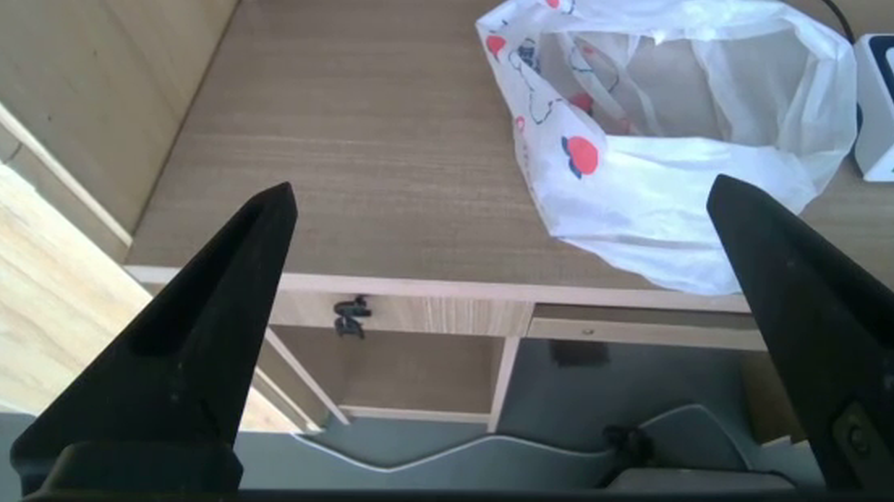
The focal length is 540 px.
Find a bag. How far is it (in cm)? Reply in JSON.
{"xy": [661, 114], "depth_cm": 48.2}
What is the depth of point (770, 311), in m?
0.104
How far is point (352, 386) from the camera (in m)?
0.937
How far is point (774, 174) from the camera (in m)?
0.350
